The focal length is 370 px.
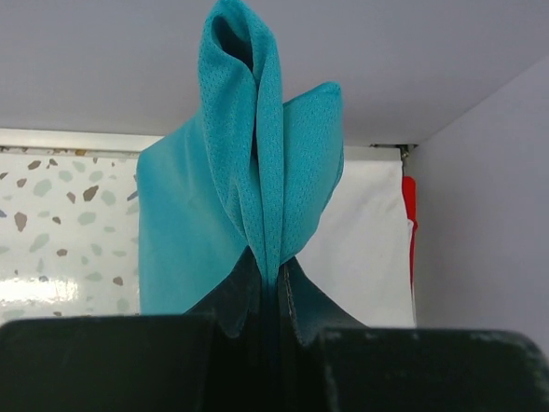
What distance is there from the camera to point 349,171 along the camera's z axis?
1.292ft

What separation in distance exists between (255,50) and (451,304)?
1.294ft

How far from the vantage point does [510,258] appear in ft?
1.10

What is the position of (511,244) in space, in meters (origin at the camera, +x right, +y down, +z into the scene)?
(0.219, 0.036, 0.336)

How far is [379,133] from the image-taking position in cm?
45.3

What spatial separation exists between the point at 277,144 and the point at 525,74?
0.32m

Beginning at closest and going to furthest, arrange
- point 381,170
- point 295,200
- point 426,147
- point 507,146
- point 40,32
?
point 295,200 < point 40,32 < point 507,146 < point 381,170 < point 426,147

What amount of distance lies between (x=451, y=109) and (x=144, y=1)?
319mm

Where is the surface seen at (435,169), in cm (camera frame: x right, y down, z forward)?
(20.1, -4.6, 45.6)

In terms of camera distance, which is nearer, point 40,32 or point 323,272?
point 40,32

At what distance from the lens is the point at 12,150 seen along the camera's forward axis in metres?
0.40

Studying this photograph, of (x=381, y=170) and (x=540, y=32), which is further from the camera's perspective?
(x=381, y=170)

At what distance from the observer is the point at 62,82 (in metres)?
0.33

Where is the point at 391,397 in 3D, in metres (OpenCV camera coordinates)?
(0.009, 0.015, 0.029)

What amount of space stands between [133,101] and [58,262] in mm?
185

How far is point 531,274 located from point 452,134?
0.596 ft

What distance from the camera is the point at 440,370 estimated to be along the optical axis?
3.1cm

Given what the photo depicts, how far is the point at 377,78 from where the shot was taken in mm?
335

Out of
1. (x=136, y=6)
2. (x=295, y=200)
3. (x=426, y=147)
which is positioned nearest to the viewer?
(x=295, y=200)

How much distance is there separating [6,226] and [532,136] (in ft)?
1.69

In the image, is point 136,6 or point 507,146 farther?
point 507,146

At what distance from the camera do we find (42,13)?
247mm

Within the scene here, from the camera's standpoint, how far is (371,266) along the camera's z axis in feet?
1.20
